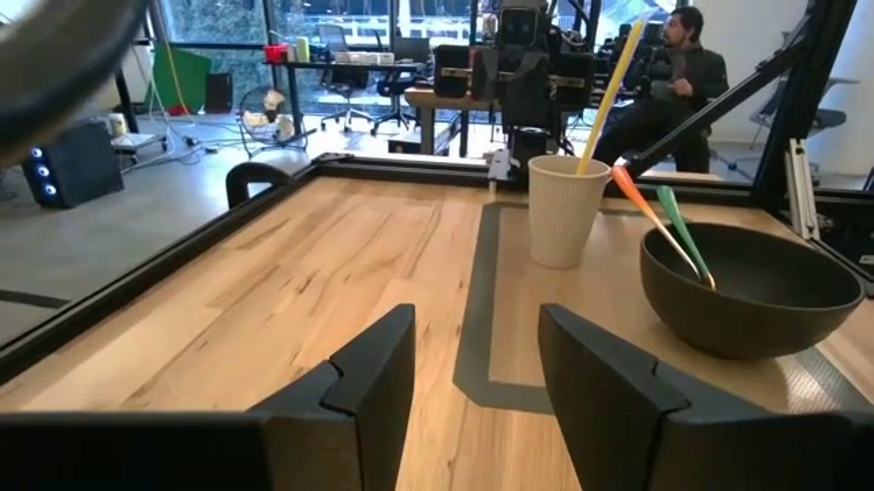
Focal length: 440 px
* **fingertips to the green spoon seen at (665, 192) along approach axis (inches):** 12.4
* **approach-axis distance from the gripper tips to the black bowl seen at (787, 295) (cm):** 24.2
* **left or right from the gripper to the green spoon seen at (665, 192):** right
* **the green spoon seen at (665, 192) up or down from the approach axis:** down
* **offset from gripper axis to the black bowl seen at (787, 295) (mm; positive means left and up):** -285, -109
